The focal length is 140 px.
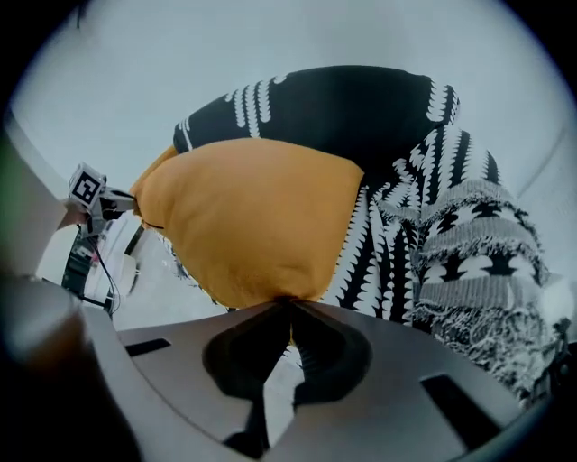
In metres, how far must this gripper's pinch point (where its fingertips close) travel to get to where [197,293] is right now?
0.38

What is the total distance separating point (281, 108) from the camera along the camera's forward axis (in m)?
0.36

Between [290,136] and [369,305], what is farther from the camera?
[290,136]

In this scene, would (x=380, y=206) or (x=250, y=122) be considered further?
(x=250, y=122)

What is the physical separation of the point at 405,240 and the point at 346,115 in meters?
0.35

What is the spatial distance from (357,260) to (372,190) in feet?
0.63

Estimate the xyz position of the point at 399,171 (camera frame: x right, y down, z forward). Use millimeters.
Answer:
(307, -172, 309)

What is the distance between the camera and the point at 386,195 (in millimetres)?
291

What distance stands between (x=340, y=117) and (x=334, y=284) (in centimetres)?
42.6

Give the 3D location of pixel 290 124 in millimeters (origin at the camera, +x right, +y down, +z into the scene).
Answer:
(-4, -360, 382)

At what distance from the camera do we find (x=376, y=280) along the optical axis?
0.20 metres

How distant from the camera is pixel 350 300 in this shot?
194 mm

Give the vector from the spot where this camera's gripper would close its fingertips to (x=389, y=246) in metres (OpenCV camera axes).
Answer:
(0.189, -0.026, 0.114)

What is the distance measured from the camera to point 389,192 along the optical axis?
11.64 inches

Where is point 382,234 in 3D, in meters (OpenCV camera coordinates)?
(0.165, 0.003, 0.220)

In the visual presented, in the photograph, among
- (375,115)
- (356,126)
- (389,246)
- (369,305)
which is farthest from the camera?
(356,126)

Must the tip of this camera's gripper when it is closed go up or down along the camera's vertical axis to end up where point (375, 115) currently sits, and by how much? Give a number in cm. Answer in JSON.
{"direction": "up", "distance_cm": 35.7}

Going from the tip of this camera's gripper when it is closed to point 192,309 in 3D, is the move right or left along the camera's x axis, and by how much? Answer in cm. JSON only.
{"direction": "left", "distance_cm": 29.1}

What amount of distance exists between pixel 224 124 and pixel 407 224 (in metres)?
0.77

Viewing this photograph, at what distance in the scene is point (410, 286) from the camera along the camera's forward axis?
167 mm

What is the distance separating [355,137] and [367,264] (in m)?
0.35

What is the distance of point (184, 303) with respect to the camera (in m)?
0.33

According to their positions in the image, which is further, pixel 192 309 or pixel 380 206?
pixel 192 309

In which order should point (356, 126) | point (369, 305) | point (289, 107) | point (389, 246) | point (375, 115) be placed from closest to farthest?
point (369, 305) → point (389, 246) → point (375, 115) → point (356, 126) → point (289, 107)

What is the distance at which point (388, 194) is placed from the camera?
293 mm

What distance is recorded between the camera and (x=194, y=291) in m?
0.34
